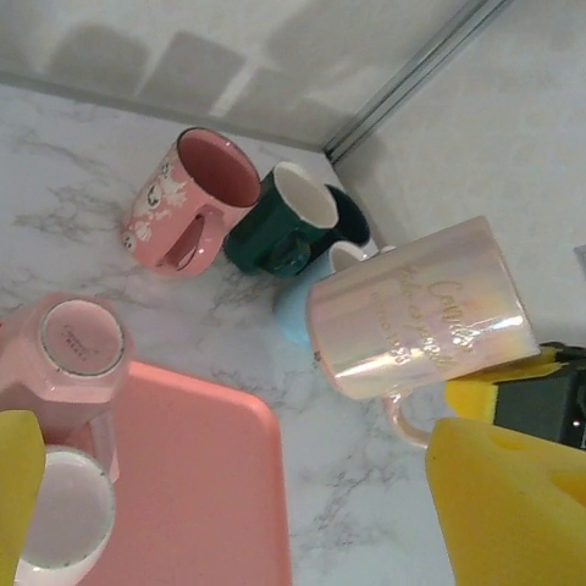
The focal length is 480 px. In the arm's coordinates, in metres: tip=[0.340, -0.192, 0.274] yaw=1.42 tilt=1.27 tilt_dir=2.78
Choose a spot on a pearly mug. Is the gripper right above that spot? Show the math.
Pearly mug: at (416, 311)
Spot straight below the gripper: left of the picture
Gap right in the picture ≈ 0.145 m
Gap up in the picture ≈ 0.120 m
Picture right, in the arm's axes = (cos(yaw), sin(yaw)) = (cos(1.42), sin(1.42)) = (0.150, 0.989)
Picture up, in the arm's axes = (-sin(yaw), cos(yaw)) = (-0.989, 0.150)
Move = gap right × picture right + gap up × picture up = 0.145 × (0.150, 0.989) + 0.120 × (-0.989, 0.150) = (-0.097, 0.161) m
Goal = tip + move = (0.340, -0.192) + (-0.097, 0.161) = (0.243, -0.031) m
Length of the move = √((-0.097)² + 0.161²) = 0.188 m
Lined up (within 0.02 m)? 0.188 ≥ 0.02, so no
